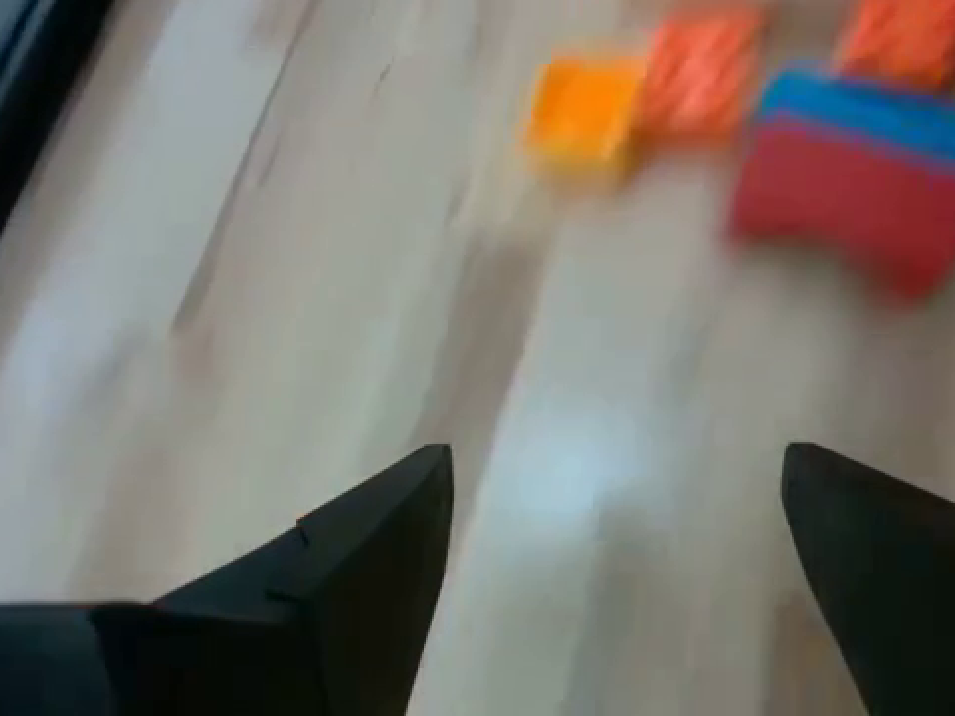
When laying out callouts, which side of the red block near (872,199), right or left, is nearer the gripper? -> Left.
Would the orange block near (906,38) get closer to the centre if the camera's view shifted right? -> Yes.
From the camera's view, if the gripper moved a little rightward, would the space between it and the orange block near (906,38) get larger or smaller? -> Smaller.
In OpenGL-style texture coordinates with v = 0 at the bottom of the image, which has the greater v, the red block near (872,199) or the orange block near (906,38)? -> The orange block.
